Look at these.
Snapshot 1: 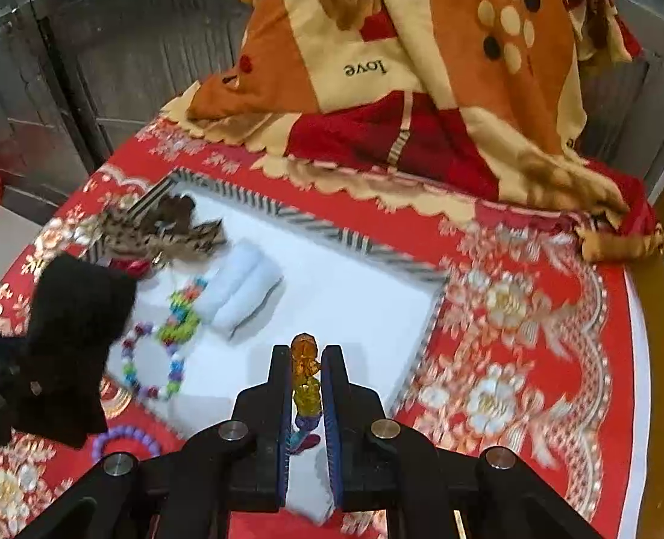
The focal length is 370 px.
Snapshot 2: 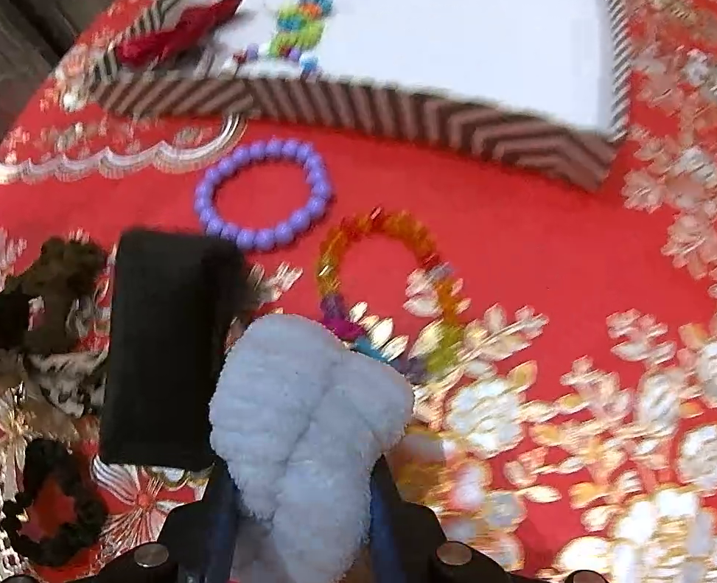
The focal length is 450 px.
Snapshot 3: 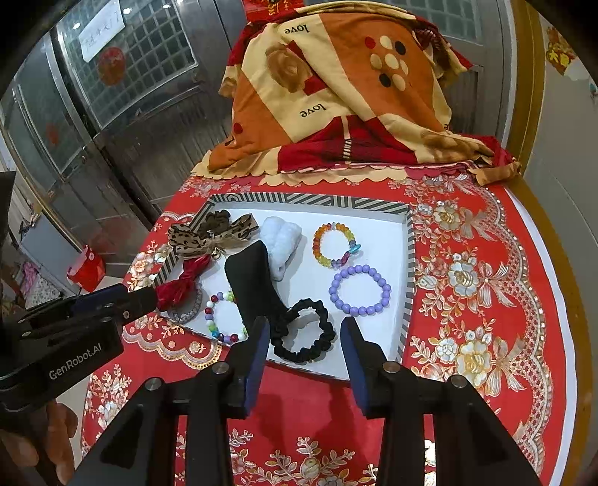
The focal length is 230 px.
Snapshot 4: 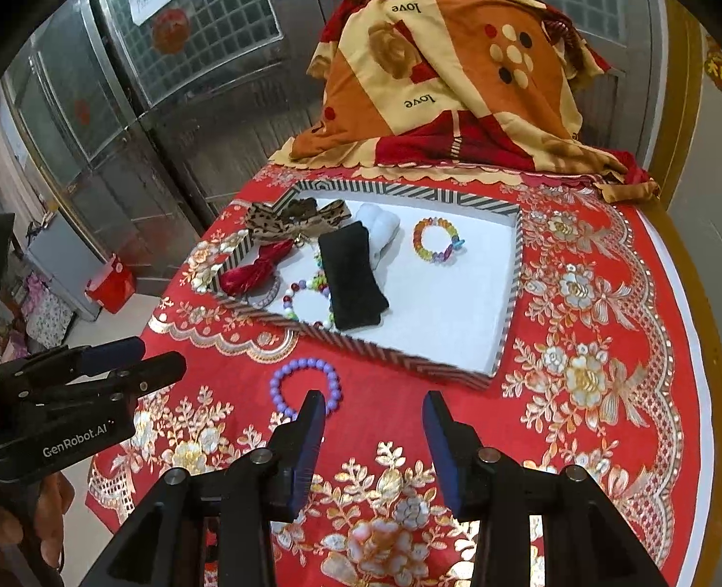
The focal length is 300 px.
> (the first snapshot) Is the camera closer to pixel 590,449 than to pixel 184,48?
yes
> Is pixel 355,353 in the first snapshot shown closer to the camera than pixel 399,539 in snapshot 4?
no
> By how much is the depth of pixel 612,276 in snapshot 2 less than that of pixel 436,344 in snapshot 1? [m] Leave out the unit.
0.147
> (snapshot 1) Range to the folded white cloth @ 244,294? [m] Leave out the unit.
0.304
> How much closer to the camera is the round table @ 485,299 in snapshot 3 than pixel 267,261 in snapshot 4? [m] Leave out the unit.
0.130
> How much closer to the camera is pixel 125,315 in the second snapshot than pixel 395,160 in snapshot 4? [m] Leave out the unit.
0.325
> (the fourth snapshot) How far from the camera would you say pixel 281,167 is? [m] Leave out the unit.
0.578
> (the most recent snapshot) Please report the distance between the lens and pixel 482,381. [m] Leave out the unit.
0.209
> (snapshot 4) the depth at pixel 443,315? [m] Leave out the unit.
0.280
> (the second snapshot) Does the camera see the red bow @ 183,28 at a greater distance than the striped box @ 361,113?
yes
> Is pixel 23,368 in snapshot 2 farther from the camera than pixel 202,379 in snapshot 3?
yes
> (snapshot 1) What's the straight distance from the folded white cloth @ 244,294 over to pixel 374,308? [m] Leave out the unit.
0.117
